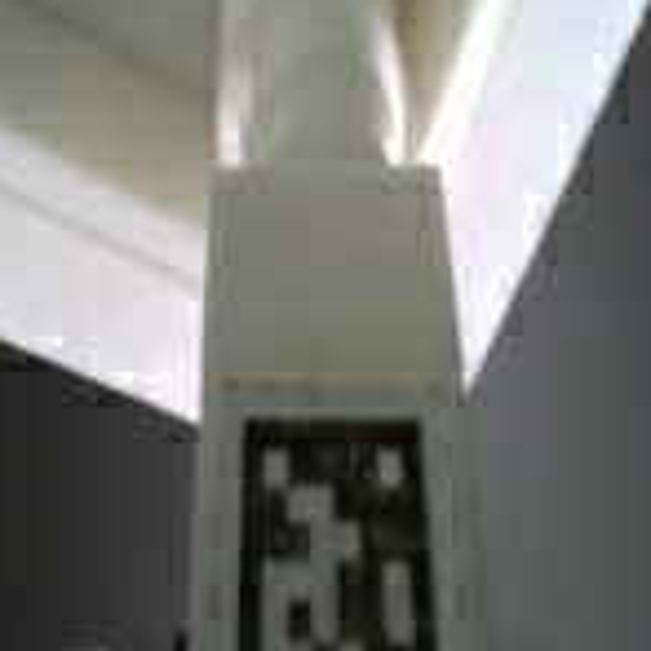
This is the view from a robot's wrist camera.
distance from the spot at <143, 117> to the spot at <86, 290> in centimeters? 2.2 cm
distance from the spot at <68, 515> to the spot at <467, 236> in centimeters? 12.5 cm
distance from the spot at <577, 383> to the spot at <617, 183> in centimeters? 3.6 cm
